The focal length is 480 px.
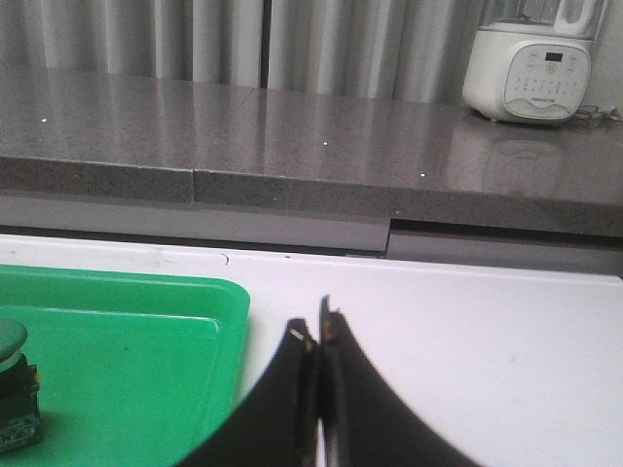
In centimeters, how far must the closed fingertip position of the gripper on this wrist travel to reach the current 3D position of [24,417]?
25.5

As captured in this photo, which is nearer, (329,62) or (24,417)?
(24,417)

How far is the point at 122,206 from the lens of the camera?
54.8 cm

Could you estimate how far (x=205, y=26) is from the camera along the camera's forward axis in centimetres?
97.6

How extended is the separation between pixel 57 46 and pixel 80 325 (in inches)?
31.08

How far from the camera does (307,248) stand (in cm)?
58.3

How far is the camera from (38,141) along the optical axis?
56.1 centimetres

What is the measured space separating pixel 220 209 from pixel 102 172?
5.13 inches

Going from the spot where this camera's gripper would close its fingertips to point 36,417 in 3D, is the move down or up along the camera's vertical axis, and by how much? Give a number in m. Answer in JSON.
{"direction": "down", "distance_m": 0.086}

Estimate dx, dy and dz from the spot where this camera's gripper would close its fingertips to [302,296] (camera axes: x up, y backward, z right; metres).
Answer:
(-0.043, -0.367, -0.009)

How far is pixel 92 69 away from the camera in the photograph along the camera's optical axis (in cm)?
102.0

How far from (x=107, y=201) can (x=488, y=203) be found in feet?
1.404

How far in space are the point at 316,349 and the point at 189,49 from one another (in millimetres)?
1028

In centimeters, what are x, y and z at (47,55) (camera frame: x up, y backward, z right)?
(33.6, -97.5, -52.7)

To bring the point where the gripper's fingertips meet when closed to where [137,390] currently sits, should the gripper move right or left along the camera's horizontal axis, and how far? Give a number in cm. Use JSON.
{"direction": "left", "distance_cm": 12.4}

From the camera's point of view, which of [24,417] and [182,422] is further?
[182,422]

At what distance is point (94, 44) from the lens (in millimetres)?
999

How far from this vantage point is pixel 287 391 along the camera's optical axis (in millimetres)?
80

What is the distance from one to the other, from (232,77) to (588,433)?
896 millimetres

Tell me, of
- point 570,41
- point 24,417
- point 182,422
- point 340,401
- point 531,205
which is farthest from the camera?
point 570,41

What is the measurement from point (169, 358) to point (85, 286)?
0.358ft

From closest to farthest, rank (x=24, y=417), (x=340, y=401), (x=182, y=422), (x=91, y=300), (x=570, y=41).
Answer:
1. (x=340, y=401)
2. (x=24, y=417)
3. (x=182, y=422)
4. (x=91, y=300)
5. (x=570, y=41)

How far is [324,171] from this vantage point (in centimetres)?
55.6

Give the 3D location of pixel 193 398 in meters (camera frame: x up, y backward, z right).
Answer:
(-0.124, -0.340, -0.081)

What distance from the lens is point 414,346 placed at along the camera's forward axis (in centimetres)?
42.3

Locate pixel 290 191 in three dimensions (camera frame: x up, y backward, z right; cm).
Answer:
(3.5, -53.0, -2.0)
